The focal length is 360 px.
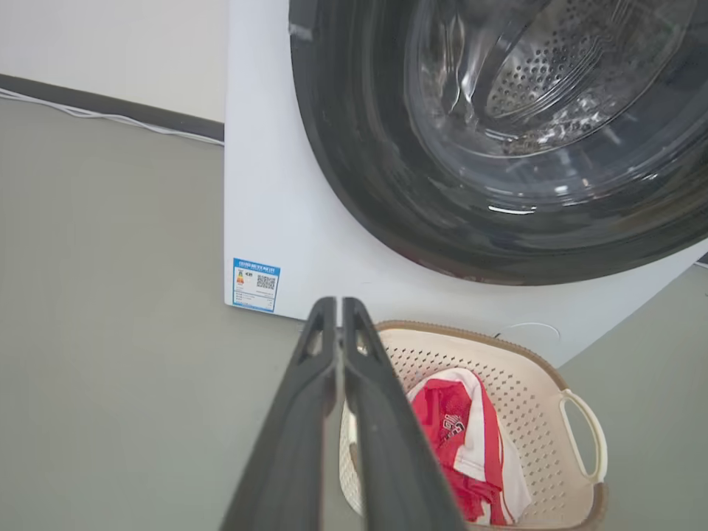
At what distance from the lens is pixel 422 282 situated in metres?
0.55

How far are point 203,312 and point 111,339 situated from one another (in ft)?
0.45

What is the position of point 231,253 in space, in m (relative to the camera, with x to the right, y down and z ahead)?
(-0.178, -0.018, 0.525)

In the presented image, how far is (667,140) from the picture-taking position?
0.41 metres

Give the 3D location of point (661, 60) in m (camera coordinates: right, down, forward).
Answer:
(0.322, -0.216, 0.379)

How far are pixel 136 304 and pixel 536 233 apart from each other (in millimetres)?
596

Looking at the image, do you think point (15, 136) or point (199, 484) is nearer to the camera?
point (199, 484)

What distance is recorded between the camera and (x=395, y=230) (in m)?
0.46

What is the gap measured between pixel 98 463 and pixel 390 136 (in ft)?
1.68

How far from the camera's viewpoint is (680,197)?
41.9cm

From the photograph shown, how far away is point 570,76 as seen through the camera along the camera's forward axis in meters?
0.40

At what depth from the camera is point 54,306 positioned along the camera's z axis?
525mm

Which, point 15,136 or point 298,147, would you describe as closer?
point 298,147

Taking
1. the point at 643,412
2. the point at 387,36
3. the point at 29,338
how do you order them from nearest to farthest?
1. the point at 387,36
2. the point at 29,338
3. the point at 643,412

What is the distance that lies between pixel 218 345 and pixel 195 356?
0.04 meters

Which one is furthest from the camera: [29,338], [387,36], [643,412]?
[643,412]

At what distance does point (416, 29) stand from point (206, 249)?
0.52 meters

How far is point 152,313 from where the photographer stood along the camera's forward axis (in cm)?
56.5

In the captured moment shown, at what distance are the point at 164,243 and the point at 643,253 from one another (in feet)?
2.43

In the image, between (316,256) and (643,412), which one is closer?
(316,256)

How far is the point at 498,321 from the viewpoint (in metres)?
0.59

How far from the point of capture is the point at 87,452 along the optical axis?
0.41 metres

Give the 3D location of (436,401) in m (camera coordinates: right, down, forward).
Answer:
(0.118, 0.195, 0.511)
